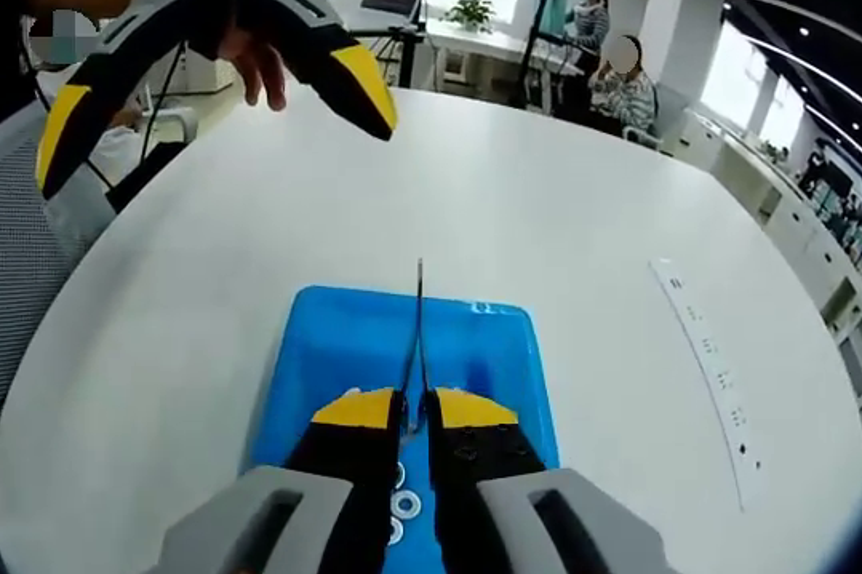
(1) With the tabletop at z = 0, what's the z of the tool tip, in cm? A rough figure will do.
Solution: The drop is 6cm.
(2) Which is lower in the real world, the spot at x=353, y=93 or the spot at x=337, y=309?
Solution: The spot at x=337, y=309 is lower.
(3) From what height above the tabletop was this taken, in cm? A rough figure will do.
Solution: It's 18cm up.
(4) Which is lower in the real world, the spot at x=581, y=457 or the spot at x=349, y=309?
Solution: It's the spot at x=581, y=457.
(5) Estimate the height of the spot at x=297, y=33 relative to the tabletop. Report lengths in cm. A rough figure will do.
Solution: Its height is 16cm.
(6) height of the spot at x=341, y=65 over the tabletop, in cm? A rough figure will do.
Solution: It's 15cm up.
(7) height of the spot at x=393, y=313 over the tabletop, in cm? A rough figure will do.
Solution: It's 4cm up.
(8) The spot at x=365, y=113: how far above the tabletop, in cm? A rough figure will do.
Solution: Its height is 13cm.
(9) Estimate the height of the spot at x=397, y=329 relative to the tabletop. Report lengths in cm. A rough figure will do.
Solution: Its height is 3cm.
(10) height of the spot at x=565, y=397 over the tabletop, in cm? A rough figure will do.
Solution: It's 0cm up.
